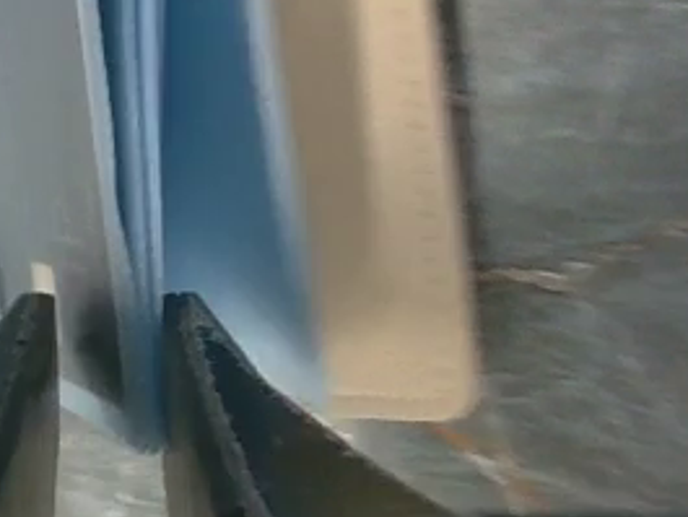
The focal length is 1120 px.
What's the depth of the spot at pixel (175, 398) in this frame?
(A) 111 cm (B) 24 cm (C) 52 cm (D) 11 cm
Answer: D
What distance is the spot at pixel (258, 154) from the camera at?
(A) 16 cm (B) 28 cm
Answer: A
Measure how far the tan cover at pixel (354, 3) and the spot at pixel (538, 442) are from each other.
(A) 1 cm (B) 3 cm (C) 6 cm
Answer: C
How far does the camera sit from the tan cover at pixel (354, 3)?
(A) 74 cm (B) 34 cm (C) 15 cm
Answer: C
Depth reading at the spot at pixel (665, 375)?
(A) 5 cm (B) 9 cm (C) 3 cm (D) 15 cm
Answer: D
the camera and the spot at pixel (538, 442) more than 10 cm apart?
(A) Yes (B) No
Answer: A
How far off is the spot at pixel (369, 151) from whoever took this picture?
(A) 16 cm (B) 7 cm (C) 34 cm
Answer: A
What's the depth to the spot at pixel (356, 229)?
(A) 27 cm (B) 45 cm (C) 16 cm
Answer: C
